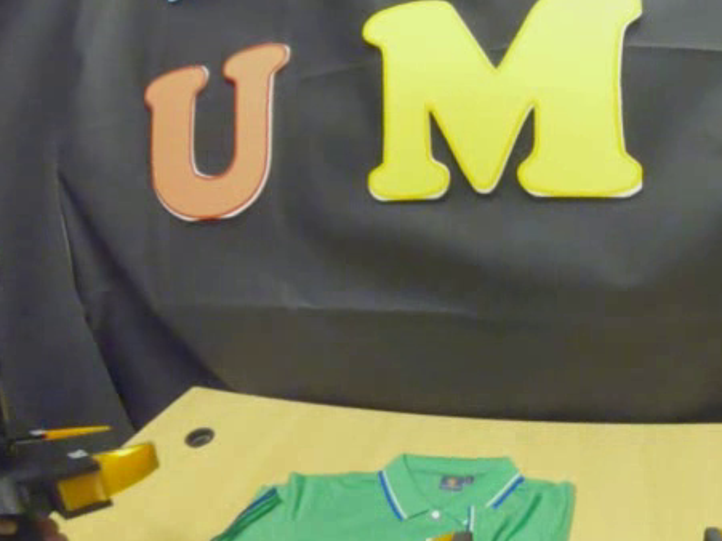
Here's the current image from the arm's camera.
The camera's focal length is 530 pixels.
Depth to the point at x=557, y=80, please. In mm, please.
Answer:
about 540mm
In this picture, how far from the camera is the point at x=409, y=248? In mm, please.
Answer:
about 683mm
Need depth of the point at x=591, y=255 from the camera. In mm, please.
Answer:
about 572mm
